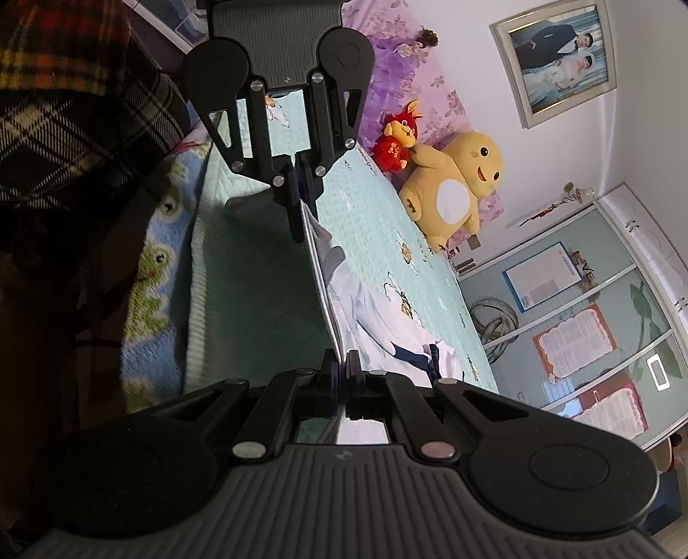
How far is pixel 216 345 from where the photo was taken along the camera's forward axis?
0.183m

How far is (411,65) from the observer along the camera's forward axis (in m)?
1.100

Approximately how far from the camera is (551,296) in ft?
7.276

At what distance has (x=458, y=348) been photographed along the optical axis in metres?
0.934

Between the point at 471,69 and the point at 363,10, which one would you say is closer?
the point at 363,10

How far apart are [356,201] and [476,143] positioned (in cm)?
99.8

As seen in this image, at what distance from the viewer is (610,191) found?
214.3cm

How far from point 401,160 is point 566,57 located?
1.315 m

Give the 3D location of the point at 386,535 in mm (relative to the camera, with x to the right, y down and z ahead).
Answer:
(6, 38, 37)

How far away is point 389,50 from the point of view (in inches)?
40.20

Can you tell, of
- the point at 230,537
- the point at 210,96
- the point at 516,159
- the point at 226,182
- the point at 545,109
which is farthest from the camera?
the point at 516,159

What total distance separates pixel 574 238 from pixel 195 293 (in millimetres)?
2952

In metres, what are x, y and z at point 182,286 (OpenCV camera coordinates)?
(-0.107, 0.004, 0.191)

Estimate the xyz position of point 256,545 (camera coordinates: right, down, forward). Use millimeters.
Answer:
(-13, 38, 33)

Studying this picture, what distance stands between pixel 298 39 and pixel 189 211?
148 mm

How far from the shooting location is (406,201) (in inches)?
53.34

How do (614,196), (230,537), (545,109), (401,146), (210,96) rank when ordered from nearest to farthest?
(230,537)
(210,96)
(401,146)
(545,109)
(614,196)

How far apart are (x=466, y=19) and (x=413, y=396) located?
1.662 metres

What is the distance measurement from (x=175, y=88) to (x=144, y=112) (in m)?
0.061

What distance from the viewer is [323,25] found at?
164mm

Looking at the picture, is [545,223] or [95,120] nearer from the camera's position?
[95,120]

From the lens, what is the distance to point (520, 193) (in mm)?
2045

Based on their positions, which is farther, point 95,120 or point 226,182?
point 226,182
